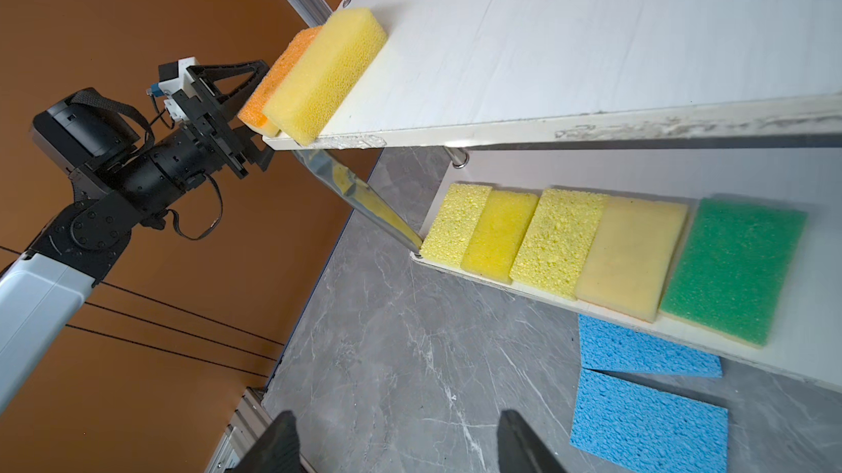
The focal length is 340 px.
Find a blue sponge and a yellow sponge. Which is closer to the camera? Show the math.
Blue sponge: at (660, 433), depth ~ 32.6 cm
Yellow sponge: at (301, 107), depth ~ 26.9 cm
Compare the depths: 26.9 < 32.6
Answer: yellow sponge
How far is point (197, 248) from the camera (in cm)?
65.1
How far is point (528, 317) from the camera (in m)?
0.463
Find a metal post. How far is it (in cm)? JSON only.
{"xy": [335, 175], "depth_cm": 40.4}
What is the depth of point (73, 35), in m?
0.496
